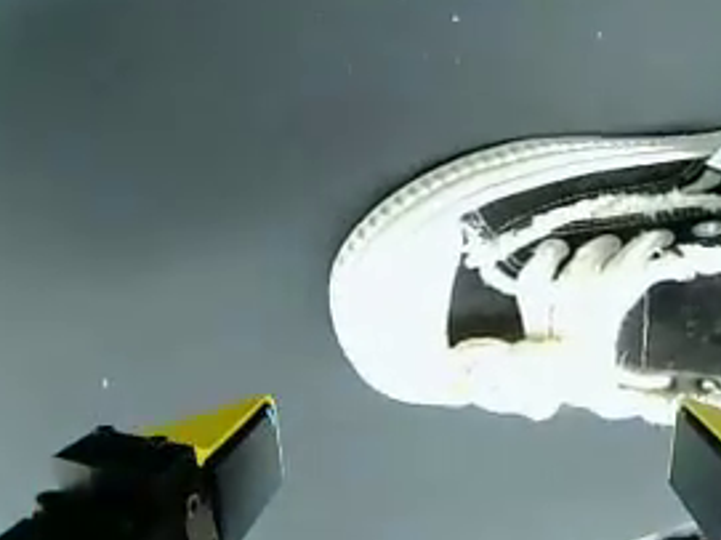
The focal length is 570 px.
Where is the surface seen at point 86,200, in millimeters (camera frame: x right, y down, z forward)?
(-134, -29, 248)

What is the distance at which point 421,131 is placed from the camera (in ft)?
0.747

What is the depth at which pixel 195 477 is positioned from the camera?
8.3 cm

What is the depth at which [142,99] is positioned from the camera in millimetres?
228

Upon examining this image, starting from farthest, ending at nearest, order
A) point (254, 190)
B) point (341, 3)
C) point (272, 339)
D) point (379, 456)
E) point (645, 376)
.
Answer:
point (379, 456), point (272, 339), point (254, 190), point (341, 3), point (645, 376)

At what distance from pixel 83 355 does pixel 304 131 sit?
0.176 m

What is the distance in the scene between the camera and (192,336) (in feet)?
0.895

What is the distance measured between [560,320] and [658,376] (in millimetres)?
44

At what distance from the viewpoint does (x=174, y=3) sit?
211 mm

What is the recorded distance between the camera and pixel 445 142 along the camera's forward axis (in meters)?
0.229

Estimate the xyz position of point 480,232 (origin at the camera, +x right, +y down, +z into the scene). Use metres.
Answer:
(0.042, -0.013, 0.192)

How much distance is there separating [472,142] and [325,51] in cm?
7.2

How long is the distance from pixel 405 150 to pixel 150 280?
0.452ft

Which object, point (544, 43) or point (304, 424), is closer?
point (544, 43)

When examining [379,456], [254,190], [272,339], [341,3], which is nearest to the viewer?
[341,3]

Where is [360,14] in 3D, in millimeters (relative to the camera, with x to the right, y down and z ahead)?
(-3, -102, 210)

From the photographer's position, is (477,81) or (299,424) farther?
(299,424)

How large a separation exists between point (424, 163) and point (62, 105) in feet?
0.565

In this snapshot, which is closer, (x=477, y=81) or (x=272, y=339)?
(x=477, y=81)

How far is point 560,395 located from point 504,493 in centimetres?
16.0

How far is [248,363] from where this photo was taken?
277 mm

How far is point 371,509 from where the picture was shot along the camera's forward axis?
12.48 inches

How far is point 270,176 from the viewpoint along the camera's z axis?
9.40 inches
